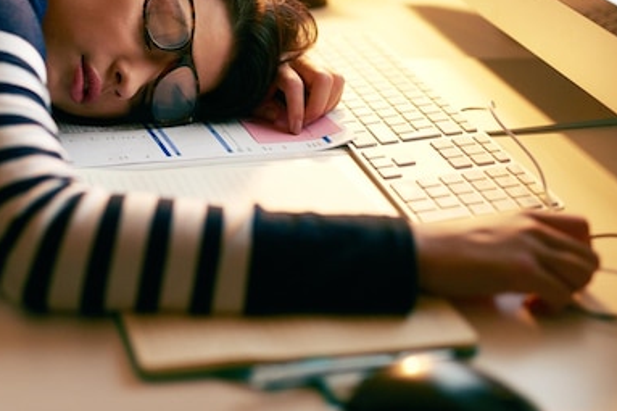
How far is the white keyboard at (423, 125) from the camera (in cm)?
102.9
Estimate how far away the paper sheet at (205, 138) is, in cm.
104.0
